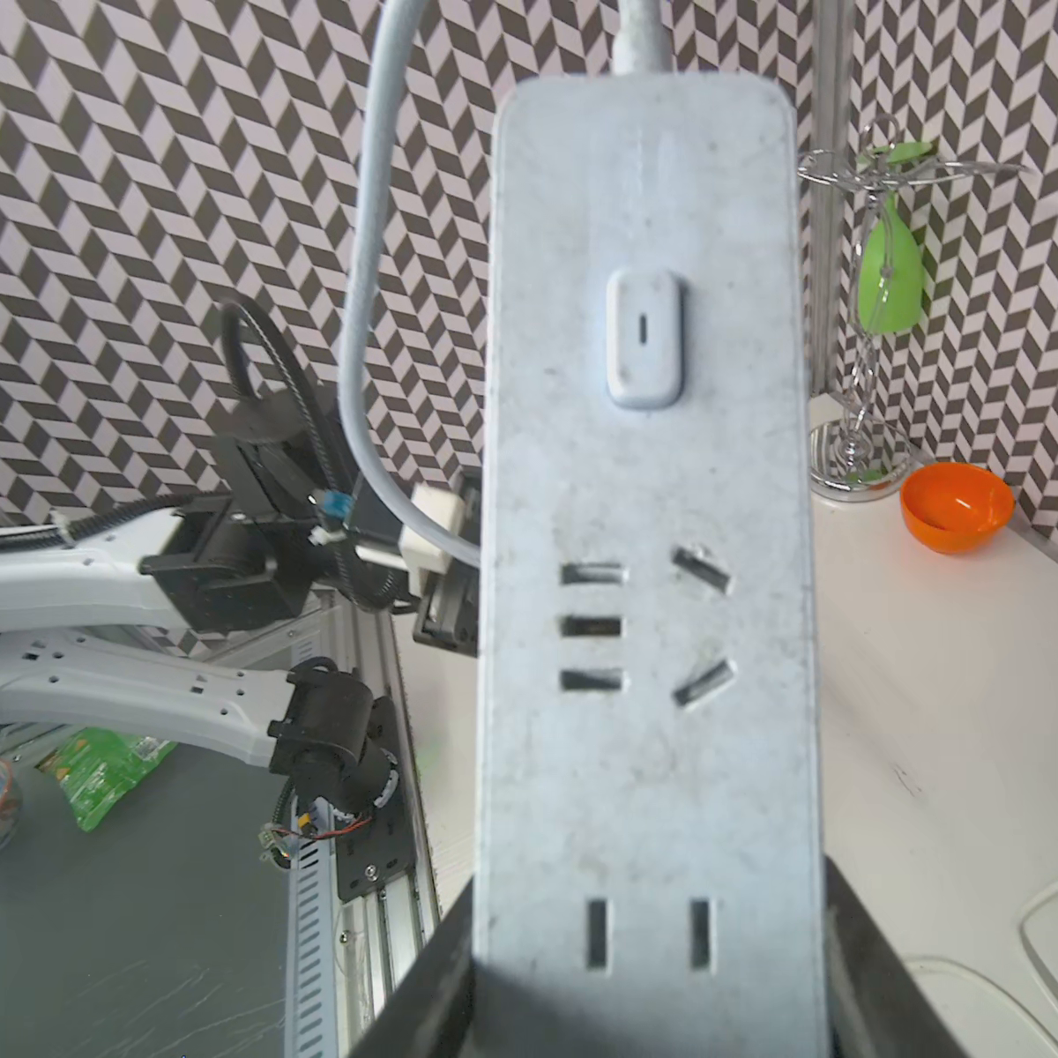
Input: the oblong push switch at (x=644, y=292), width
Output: 1.0 cm
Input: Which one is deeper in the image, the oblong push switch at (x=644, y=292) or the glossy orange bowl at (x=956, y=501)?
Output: the glossy orange bowl
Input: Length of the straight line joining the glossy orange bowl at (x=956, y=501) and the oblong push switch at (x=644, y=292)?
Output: 72.4 cm
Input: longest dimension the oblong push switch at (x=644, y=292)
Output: 1.9 cm
